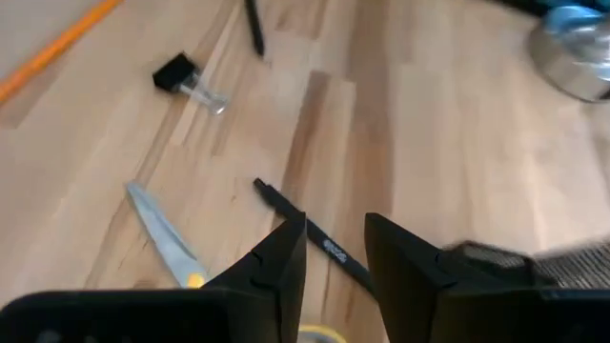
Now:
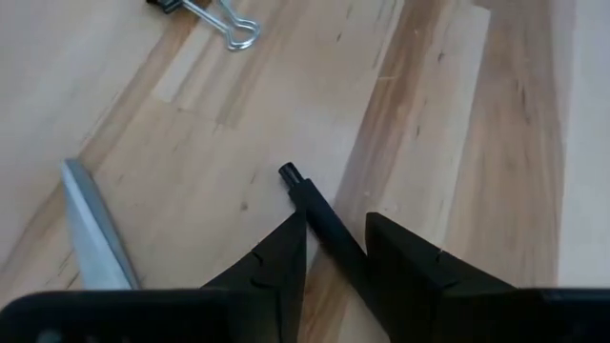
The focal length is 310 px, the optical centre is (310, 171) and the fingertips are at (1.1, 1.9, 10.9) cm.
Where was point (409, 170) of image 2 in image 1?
[317, 171]
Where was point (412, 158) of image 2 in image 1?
[318, 165]
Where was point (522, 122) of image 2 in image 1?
[375, 141]
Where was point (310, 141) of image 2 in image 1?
[263, 162]
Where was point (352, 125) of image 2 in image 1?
[285, 150]
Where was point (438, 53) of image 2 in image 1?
[328, 107]
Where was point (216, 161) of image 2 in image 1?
[214, 177]
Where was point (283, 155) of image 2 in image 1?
[250, 171]
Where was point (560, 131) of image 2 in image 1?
[392, 143]
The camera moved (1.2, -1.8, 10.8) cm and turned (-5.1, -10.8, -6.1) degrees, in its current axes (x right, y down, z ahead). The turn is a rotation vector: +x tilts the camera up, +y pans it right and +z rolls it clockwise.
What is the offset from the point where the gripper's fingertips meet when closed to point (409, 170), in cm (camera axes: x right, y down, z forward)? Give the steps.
Match in image 1: (317, 171)
Lens distortion: small
Without the rotation = (317, 171) rotated by (5.1, 10.8, 6.1) degrees = (378, 147)
Parallax in x = 378 − 409 = -31 px
Pixels from centre = 378 − 310 = 68 px
Depth = (focal length × move right − pixels from centre × move ahead) ÷ parallax = (310 × 1.2 − 68 × 10.8) ÷ (-31) = (372 − 734.4) ÷ (-31) = -362.4 ÷ (-31) = 11.7 cm
Right of the camera = (x − centre x) × depth ÷ focal length = (409 − 310) × 11.7 ÷ 310 = 3.7 cm
Down from the camera = (y − centre y) × depth ÷ focal length = (170 − 171) × 11.7 ÷ 310 = 0.0 cm
Offset = (right, down, depth) − fingertips = (3.7, 0.0, 11.7) − (1.1, 1.9, 10.9) = (2.6, -1.9, 0.8) cm
Would closing now pinch that exact spot? maybe
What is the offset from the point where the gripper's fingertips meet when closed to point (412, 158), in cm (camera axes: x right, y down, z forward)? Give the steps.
Match in image 1: (318, 165)
Lens distortion: small
Without the rotation = (318, 165) rotated by (5.1, 10.8, 6.1) degrees = (380, 141)
Parallax in x = 380 − 412 = -32 px
Pixels from centre = 380 − 310 = 70 px
Depth = (focal length × move right − pixels from centre × move ahead) ÷ parallax = (310 × 1.2 − 70 × 10.8) ÷ (-32) = (372 − 756) ÷ (-32) = -384 ÷ (-32) = 12.0 cm
Right of the camera = (x − centre x) × depth ÷ focal length = (412 − 310) × 12.0 ÷ 310 = 3.9 cm
Down from the camera = (y − centre y) × depth ÷ focal length = (158 − 171) × 12.0 ÷ 310 = -0.5 cm
Offset = (right, down, depth) − fingertips = (3.9, -0.5, 12.0) − (1.1, 1.9, 10.9) = (2.8, -2.4, 1.1) cm
Would closing now pinch that exact spot? no
